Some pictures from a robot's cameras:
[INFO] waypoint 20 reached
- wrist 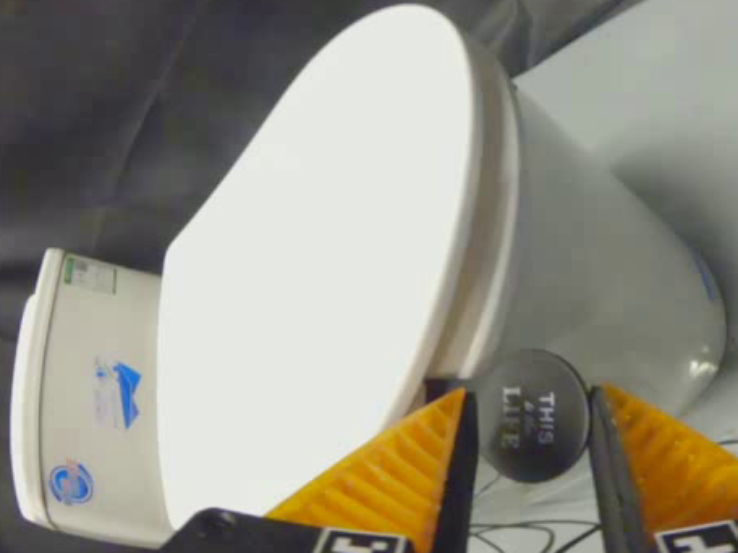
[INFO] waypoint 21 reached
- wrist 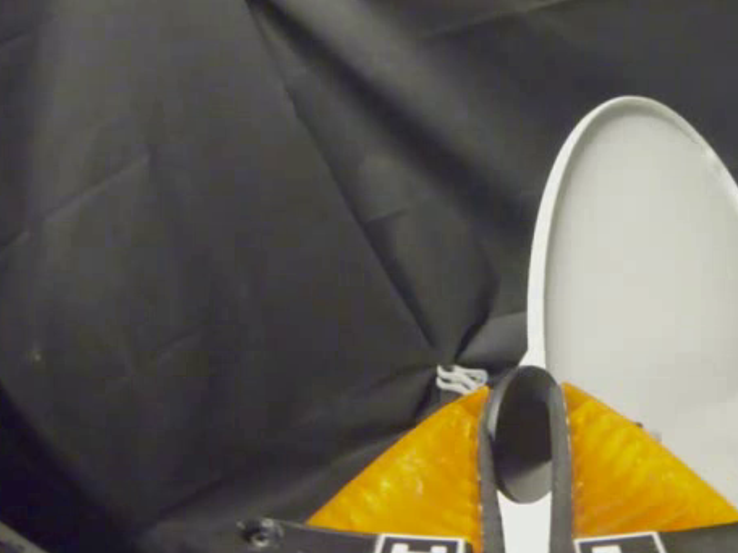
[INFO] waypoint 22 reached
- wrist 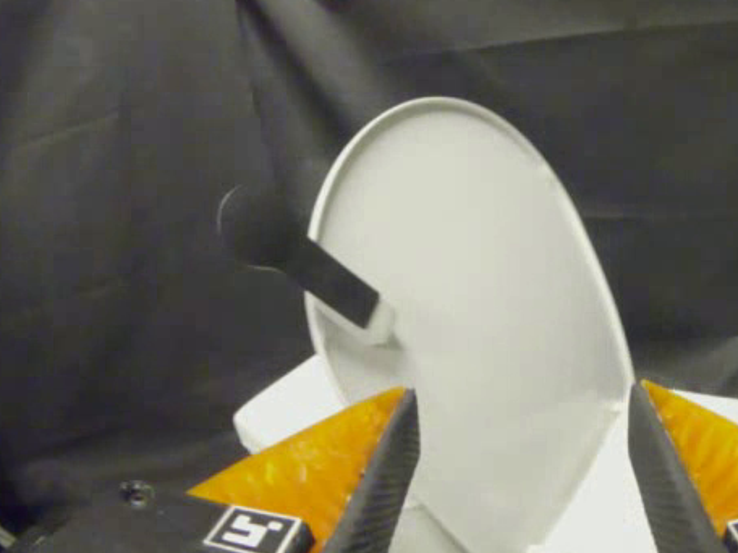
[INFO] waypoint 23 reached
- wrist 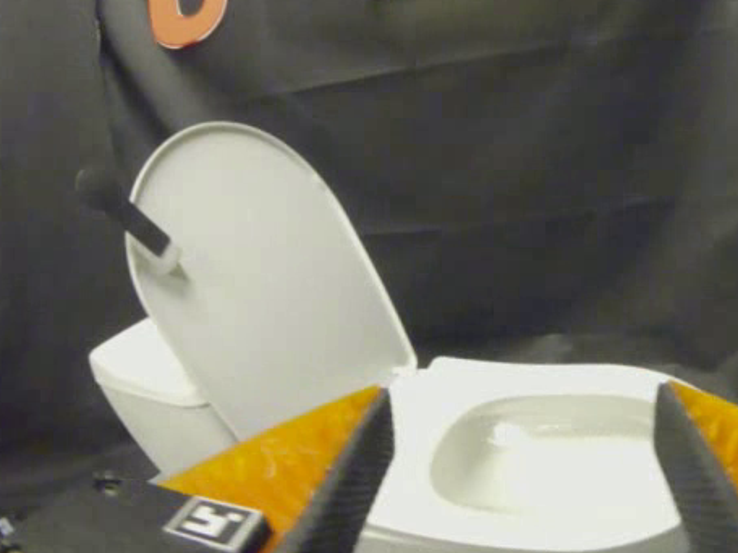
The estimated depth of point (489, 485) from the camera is 61.1 cm.
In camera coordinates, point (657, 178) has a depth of 95.6 cm.
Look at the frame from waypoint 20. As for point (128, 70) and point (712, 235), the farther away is point (128, 70).
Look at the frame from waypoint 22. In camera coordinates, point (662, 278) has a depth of 97.2 cm.
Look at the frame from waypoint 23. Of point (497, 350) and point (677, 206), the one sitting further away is point (497, 350).
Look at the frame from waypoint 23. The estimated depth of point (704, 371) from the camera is 108.4 cm.
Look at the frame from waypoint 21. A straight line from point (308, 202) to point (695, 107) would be 80.8 cm long.
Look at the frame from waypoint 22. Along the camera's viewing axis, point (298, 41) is 105.4 cm out.
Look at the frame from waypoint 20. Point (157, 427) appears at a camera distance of 49.1 cm.
